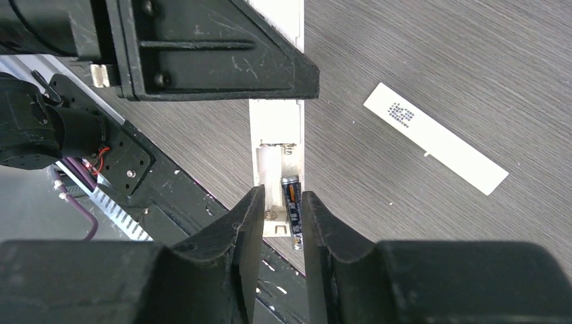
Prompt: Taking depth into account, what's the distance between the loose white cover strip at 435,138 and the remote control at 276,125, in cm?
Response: 20.5 cm.

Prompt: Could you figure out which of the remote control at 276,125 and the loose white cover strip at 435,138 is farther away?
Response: The loose white cover strip.

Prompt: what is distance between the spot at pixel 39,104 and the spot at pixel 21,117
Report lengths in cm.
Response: 2.5 cm.

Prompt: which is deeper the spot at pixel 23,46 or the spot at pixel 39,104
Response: The spot at pixel 39,104.

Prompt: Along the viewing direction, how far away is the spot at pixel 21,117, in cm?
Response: 28.0 cm.

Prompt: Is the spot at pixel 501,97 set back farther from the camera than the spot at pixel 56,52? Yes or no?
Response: Yes.

